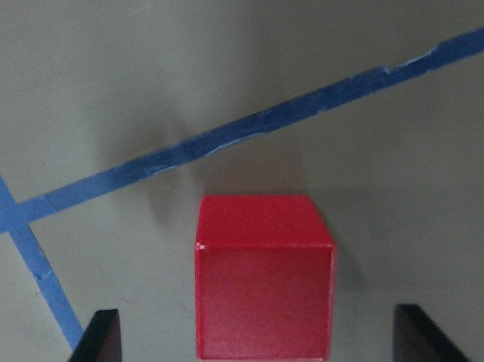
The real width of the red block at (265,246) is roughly 4.7 cm.
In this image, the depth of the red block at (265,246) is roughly 15.0 cm.
